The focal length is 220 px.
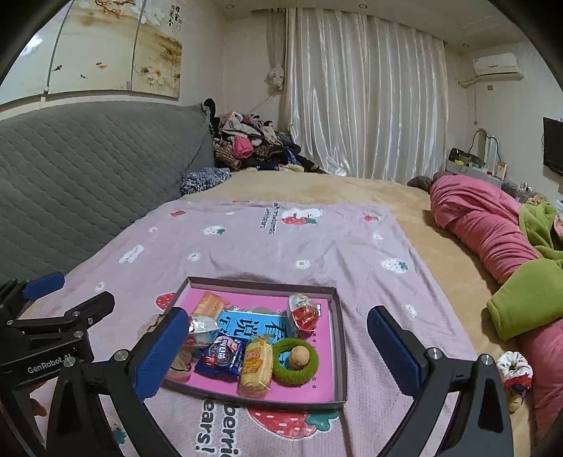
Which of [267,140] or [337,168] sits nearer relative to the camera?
[267,140]

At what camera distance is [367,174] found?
2.375 metres

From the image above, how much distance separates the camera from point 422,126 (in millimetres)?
2004

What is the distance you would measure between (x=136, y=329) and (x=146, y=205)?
2.482 ft

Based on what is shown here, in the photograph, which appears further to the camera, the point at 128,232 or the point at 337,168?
the point at 337,168

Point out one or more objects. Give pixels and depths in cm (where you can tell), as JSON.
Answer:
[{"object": "shallow box", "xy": [339, 338], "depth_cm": 32.0}, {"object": "blue cookie packet", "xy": [221, 358], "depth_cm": 27.3}, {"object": "small patterned scrunchie", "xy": [514, 369]}, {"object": "green scrunchie", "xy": [296, 359], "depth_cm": 27.4}]

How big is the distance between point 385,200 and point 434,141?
218.8cm

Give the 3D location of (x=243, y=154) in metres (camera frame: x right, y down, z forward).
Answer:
(-0.285, -0.714, 1.573)

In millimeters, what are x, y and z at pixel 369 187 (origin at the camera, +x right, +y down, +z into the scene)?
(548, -358, 1211)

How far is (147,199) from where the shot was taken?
0.889 meters

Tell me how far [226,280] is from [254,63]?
2.794m

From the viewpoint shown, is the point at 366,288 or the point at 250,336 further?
the point at 366,288

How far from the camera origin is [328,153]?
225.1 centimetres

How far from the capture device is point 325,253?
53.5 cm

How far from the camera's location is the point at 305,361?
0.894ft

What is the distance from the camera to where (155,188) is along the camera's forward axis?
94.1 centimetres

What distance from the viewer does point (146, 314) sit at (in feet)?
1.179

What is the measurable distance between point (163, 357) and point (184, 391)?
0.802 feet
